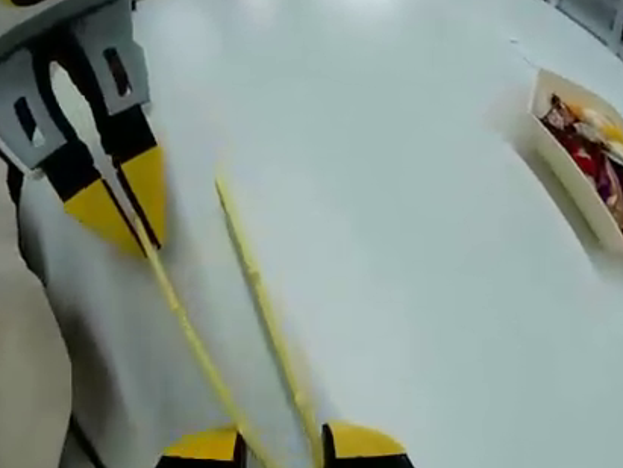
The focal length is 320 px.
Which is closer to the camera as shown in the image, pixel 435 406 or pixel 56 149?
pixel 56 149

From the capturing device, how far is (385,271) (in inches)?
6.25

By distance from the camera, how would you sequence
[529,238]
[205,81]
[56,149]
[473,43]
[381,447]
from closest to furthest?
[381,447] < [56,149] < [529,238] < [205,81] < [473,43]

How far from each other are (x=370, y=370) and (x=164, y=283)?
0.111 meters

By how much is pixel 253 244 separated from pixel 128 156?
79mm

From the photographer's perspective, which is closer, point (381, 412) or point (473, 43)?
point (381, 412)

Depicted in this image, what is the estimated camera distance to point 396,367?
5.33 inches

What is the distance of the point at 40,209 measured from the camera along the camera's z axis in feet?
0.622

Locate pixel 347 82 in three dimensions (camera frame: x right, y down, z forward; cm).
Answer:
(3.1, -12.3, 23.8)

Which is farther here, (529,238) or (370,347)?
(529,238)

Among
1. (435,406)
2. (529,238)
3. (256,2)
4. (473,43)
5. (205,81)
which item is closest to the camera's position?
(435,406)

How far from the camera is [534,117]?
18.4 centimetres

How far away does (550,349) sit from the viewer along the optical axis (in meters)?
0.135

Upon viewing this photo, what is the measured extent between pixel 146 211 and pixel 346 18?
318 millimetres

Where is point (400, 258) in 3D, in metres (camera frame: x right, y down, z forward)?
(0.047, 0.012, 0.162)

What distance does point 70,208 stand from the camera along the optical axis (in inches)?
4.36

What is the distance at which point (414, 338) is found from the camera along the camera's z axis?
14.2 cm

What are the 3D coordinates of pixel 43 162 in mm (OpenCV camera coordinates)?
(-113, -36, 100)

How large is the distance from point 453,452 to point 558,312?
103mm

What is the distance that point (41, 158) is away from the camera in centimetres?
9.9

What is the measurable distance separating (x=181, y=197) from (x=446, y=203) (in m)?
0.160

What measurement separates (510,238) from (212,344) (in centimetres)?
17.8

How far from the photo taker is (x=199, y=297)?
0.153 m
